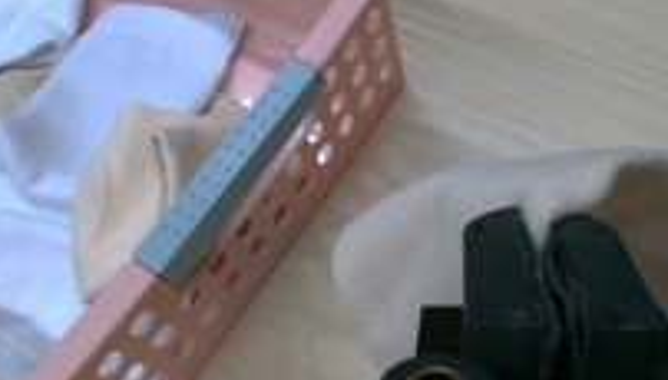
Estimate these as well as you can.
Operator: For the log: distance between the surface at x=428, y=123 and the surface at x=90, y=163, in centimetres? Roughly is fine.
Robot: about 13 centimetres
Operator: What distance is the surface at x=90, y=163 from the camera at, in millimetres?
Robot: about 300 millimetres
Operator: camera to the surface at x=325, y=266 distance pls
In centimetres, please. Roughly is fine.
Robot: about 29 centimetres
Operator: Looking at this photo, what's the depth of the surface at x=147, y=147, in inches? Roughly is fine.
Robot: about 12 inches
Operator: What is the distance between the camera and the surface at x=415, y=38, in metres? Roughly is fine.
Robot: about 0.34 metres
